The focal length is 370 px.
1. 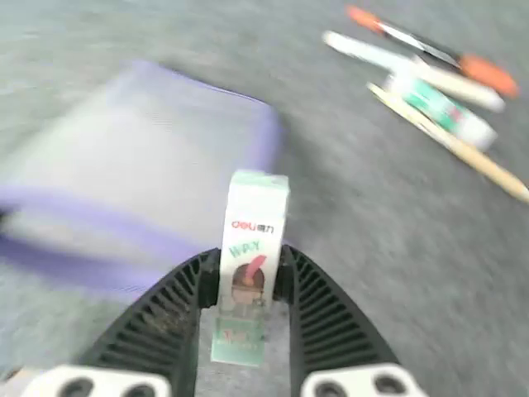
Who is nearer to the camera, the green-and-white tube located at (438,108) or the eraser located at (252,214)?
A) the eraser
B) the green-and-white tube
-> A
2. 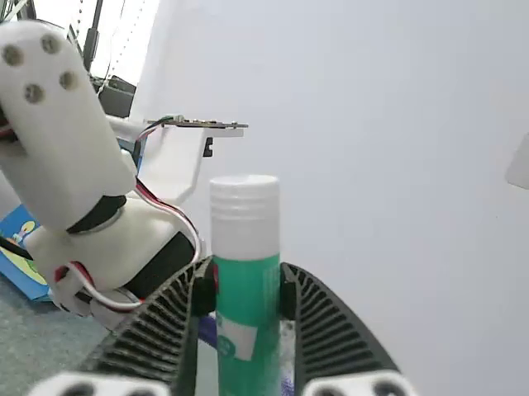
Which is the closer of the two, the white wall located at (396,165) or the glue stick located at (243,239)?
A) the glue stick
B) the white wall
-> A
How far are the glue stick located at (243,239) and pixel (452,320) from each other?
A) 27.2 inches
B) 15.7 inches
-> B
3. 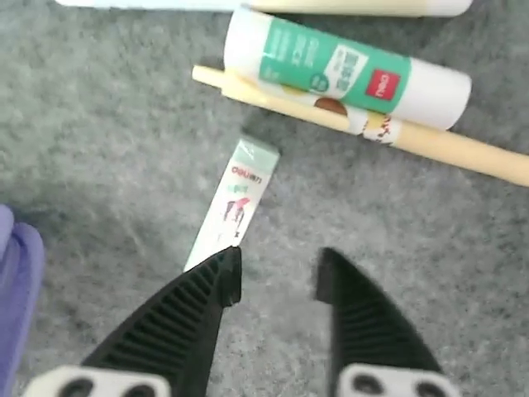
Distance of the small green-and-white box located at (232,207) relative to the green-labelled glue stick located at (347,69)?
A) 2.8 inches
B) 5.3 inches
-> A
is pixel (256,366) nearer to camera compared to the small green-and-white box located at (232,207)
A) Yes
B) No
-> B
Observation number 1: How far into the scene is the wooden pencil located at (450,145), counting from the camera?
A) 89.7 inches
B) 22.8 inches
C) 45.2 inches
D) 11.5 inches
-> D
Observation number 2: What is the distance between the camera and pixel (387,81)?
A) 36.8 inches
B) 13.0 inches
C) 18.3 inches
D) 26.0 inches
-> C
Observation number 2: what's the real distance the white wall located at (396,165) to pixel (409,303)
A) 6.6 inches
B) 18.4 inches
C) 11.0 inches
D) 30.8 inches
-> A
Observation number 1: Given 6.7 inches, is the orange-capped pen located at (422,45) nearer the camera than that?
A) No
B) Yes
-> A
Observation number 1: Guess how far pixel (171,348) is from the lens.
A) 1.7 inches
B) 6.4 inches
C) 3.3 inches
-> C
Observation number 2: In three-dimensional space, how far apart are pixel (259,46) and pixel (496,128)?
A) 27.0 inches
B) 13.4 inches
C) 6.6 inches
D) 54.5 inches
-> B
